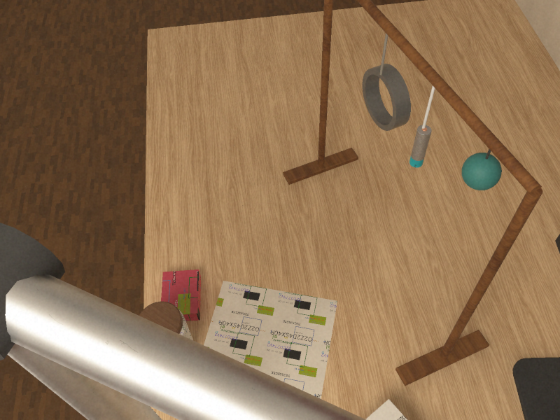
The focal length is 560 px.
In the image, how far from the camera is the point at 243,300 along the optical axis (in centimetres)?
99.9

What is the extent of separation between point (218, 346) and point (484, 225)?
55.1 centimetres

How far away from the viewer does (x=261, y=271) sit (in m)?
1.033

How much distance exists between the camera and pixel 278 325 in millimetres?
970

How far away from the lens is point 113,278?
1.816 m

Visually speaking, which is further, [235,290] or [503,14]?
[503,14]

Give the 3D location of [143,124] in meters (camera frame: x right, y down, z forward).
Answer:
(-0.541, -0.336, 2.218)

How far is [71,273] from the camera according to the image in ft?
6.013

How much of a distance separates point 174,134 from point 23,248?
3.094ft

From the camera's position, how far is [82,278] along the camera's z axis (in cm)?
182.1

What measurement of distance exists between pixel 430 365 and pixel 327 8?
588 mm

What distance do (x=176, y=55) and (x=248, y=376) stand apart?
1208 mm

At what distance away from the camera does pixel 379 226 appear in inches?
42.64

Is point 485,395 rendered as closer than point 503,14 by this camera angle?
Yes

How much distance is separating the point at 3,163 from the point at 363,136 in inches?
59.99

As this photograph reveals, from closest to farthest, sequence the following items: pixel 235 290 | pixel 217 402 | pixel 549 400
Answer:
pixel 217 402, pixel 549 400, pixel 235 290

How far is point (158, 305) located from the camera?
85.7 centimetres

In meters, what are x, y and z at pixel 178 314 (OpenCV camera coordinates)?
(-0.154, 0.158, 0.848)

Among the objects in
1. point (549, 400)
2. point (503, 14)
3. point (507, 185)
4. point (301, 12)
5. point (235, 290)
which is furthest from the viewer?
point (301, 12)

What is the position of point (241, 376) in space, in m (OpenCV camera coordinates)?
(-0.022, 0.093, 0.313)

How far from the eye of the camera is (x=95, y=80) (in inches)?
93.66

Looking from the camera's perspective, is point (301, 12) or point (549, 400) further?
point (301, 12)

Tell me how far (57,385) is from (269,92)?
1007mm
